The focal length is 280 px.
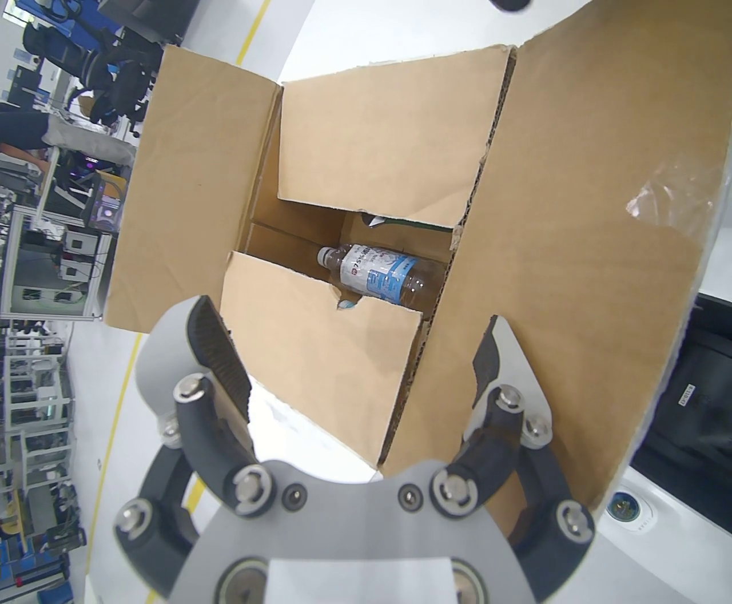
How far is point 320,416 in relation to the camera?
0.756 ft

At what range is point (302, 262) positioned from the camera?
0.393 m

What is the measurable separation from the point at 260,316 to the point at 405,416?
0.169 m

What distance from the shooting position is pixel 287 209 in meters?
0.341

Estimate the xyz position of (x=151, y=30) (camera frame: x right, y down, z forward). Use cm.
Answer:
(-190.1, -253.7, 223.8)

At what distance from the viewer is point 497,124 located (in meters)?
0.175

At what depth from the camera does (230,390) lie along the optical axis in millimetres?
91

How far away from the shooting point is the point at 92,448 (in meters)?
2.974

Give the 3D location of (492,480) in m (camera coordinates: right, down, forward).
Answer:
(0.032, 0.041, 0.062)

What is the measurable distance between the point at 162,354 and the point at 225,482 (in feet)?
0.147

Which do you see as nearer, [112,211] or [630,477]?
[630,477]

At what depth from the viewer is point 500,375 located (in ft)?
0.295

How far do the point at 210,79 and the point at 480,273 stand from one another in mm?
331

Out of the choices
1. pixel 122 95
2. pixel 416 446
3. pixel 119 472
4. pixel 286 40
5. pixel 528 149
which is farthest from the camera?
pixel 119 472

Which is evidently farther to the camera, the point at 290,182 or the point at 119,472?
the point at 119,472

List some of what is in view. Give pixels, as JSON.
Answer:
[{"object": "water bottle", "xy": [378, 274]}]

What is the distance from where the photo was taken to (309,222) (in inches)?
14.71

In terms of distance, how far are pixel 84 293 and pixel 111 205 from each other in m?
1.244
